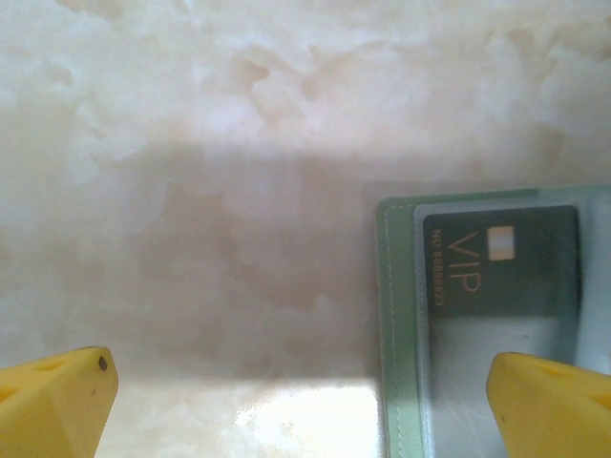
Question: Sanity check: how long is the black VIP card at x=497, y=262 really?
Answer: The span of the black VIP card at x=497, y=262 along its longest direction is 5.2 cm.

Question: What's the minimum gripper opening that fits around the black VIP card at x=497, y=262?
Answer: The estimated width of the black VIP card at x=497, y=262 is 3.5 cm.

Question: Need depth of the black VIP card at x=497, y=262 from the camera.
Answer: The distance between the lens and the black VIP card at x=497, y=262 is 12.3 cm.

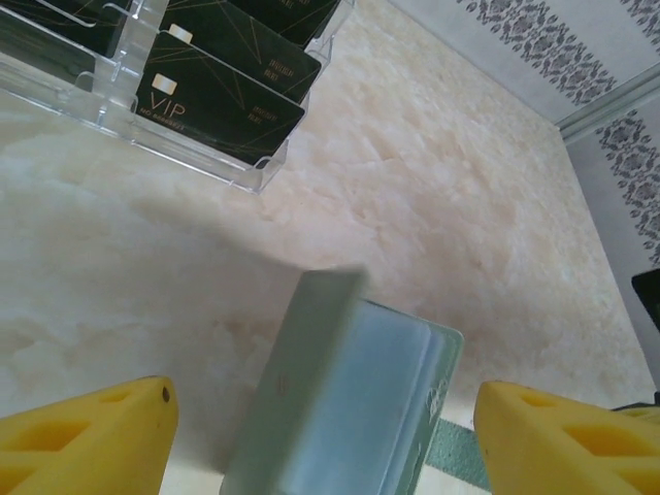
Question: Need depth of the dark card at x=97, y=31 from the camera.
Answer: The distance between the lens and the dark card at x=97, y=31 is 19.6 cm.

